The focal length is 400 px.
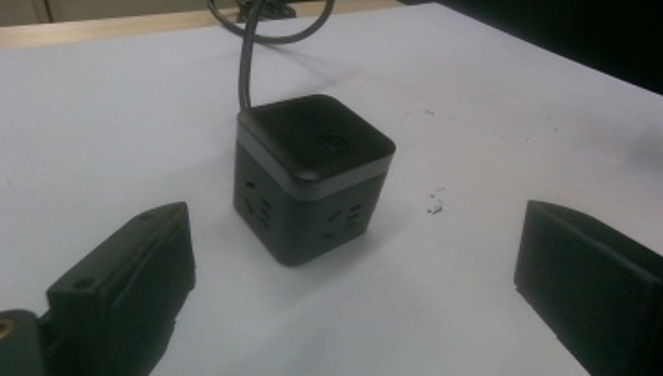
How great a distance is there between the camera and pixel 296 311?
0.578 ft

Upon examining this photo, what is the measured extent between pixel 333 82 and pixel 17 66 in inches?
9.64

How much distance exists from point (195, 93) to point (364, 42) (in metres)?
0.223

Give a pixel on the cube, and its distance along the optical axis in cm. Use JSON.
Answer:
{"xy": [313, 177], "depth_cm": 16.1}

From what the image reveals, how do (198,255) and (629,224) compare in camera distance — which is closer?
(198,255)

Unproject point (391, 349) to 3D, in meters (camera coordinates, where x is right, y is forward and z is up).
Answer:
(0.026, 0.171, -0.071)

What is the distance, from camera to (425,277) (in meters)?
0.207

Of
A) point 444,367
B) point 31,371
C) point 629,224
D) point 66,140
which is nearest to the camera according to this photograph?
point 31,371

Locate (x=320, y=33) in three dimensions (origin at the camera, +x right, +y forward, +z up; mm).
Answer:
(-13, 444, 172)

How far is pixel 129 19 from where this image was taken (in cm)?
42.7

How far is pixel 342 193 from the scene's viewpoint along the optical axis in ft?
0.580

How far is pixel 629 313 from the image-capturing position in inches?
2.74

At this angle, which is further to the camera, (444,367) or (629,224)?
(629,224)

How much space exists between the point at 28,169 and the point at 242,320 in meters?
0.150

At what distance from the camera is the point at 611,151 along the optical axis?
1.187 feet

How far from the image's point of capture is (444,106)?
1.198 ft

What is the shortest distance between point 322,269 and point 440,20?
0.488 m

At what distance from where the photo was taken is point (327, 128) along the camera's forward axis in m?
0.188
